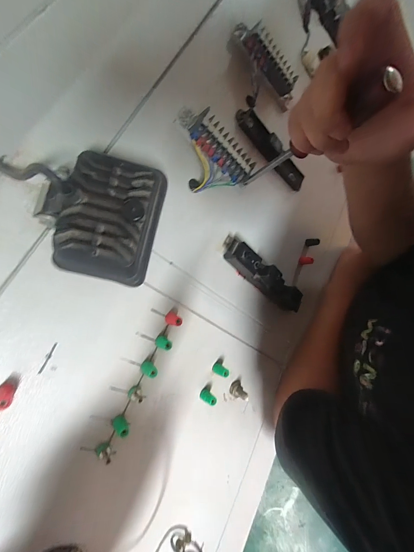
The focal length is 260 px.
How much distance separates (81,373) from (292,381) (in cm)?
29.6

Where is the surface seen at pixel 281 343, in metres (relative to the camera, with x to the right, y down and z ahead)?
(0.119, 0.106, 0.409)

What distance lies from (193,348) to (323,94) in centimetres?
26.9

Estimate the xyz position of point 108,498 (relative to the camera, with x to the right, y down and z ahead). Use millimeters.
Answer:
(-99, 225, 267)

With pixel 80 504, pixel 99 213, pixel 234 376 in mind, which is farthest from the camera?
pixel 234 376

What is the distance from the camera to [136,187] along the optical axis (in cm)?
20.8

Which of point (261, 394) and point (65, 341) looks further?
point (261, 394)

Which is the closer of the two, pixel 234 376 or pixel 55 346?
pixel 55 346

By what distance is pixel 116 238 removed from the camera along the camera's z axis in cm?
20.1

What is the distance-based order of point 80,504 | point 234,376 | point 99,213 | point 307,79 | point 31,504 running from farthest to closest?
point 307,79, point 234,376, point 80,504, point 31,504, point 99,213

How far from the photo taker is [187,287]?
307 millimetres

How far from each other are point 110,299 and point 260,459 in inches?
12.55

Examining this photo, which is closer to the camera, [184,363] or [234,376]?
[184,363]

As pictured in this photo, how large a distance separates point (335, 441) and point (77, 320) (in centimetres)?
26.7

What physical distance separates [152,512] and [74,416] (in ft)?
0.520

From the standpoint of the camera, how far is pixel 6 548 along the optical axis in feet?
0.718

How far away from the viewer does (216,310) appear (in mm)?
333

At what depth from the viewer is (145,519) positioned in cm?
29.0

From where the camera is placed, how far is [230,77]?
335 millimetres

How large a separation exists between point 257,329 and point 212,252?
0.435 ft

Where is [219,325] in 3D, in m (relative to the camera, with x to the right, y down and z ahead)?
(0.017, 0.064, 0.335)

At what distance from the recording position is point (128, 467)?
27.6 centimetres

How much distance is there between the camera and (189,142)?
0.294 meters
